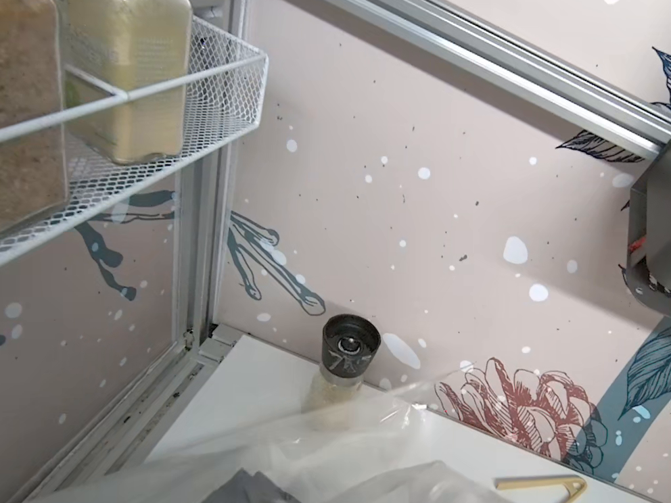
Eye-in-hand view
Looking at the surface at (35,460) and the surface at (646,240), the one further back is the surface at (35,460).
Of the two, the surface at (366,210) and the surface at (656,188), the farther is the surface at (366,210).
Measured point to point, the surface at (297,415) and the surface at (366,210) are 9.5 inches apart.
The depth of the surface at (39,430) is 19.3 inches.
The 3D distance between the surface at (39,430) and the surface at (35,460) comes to 1.3 inches.
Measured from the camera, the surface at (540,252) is 19.5 inches away.
